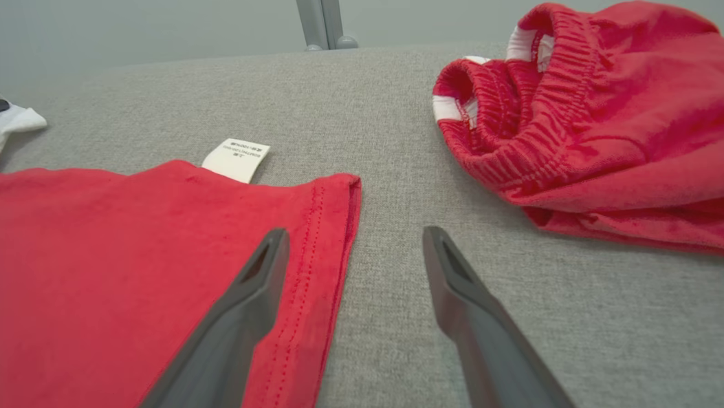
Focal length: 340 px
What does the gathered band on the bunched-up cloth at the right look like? It is ribbed and puckered, with lines of stitching running along it.
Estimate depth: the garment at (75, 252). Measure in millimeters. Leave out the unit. 152
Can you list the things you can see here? There are two red pieces of cloth, a white tag, a bit of something white at the left edge, a grey surface, a metal post at the back and two dark gripper fingers.
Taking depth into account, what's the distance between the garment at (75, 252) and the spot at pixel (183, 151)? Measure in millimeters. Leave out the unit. 81
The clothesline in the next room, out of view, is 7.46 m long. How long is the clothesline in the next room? The clothesline in the next room is 7.46 m long.
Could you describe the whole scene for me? A two-fingered gripper reaches over a grey, fabric-like surface. Red cloth lies fairly flat on the left with a tag sticking out behind it, while more red cloth sits bunched up on the right. A pale grey background and part of a metal post show at the top.
